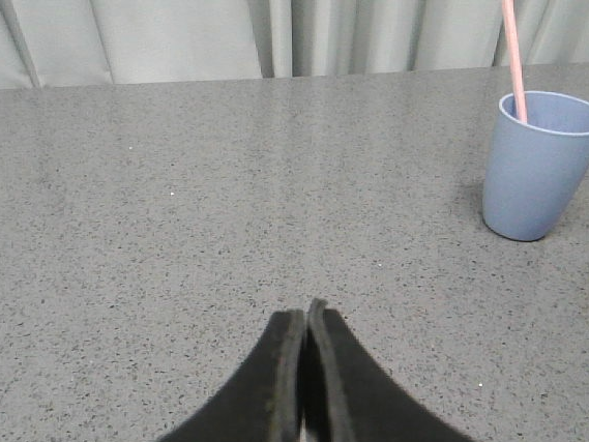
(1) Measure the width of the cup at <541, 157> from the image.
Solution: about 7.1 centimetres
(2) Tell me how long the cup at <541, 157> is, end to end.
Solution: about 12.0 centimetres
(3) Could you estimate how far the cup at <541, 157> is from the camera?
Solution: about 36.6 centimetres
